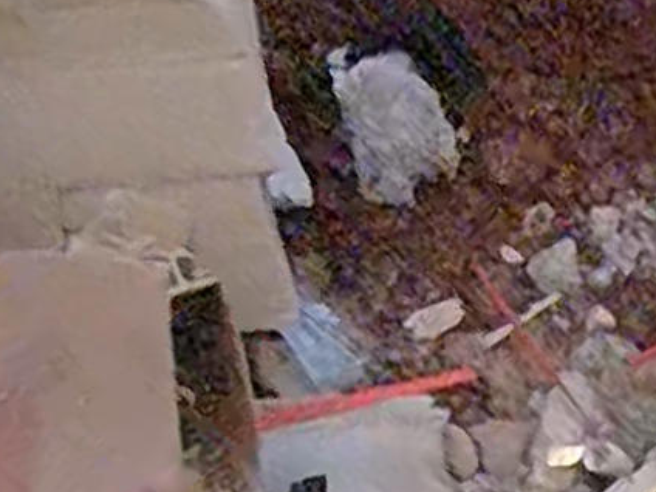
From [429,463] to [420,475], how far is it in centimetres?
1.1

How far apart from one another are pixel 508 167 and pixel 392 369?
166mm

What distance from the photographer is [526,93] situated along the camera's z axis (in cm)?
81.6

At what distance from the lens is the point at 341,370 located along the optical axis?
0.789 m

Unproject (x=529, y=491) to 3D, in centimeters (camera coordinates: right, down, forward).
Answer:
(13.4, 16.3, 75.0)

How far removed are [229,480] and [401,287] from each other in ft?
0.714

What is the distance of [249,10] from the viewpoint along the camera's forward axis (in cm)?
69.8

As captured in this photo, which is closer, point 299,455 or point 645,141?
point 299,455

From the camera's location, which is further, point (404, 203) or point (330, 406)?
point (404, 203)

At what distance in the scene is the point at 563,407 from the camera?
76.8 centimetres

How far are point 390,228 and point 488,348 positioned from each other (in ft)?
0.362

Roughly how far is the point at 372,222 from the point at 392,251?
2.5 cm

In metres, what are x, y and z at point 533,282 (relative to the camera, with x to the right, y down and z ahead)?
(0.144, 0.025, 0.803)

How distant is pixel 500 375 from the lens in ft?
2.569

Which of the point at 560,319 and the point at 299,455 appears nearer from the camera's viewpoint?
the point at 299,455

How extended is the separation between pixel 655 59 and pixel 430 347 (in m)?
0.263

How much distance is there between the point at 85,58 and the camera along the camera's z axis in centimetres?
64.8

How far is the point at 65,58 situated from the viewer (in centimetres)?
64.9

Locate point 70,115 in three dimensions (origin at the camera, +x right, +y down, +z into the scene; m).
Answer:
(-0.145, -0.073, 0.660)

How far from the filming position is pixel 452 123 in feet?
2.659

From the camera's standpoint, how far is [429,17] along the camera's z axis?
0.801 m
